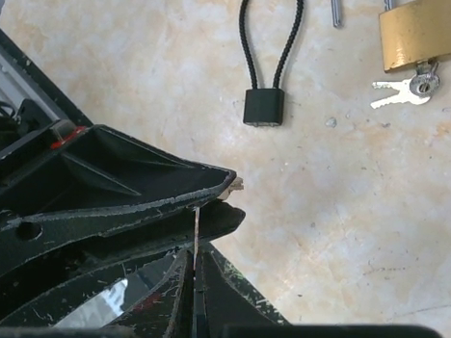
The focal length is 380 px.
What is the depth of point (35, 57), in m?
0.53
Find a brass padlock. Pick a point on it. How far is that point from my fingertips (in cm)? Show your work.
Where the fingertips would meet: pixel (197, 258), depth: about 14.9 cm
Brass padlock: pixel (429, 28), depth: about 26.7 cm
Forward = object depth - fingertip depth = 26.7 - 14.9 = 11.8 cm
Right of the fingertips: about 16.3 cm
Down from the fingertips: about -14.8 cm
Straight-line distance = sqrt(forward^2 + right^2 + down^2) = sqrt(11.8^2 + 16.3^2 + (-14.8)^2) = 25.0 cm
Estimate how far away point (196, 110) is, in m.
0.39
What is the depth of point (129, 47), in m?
0.43
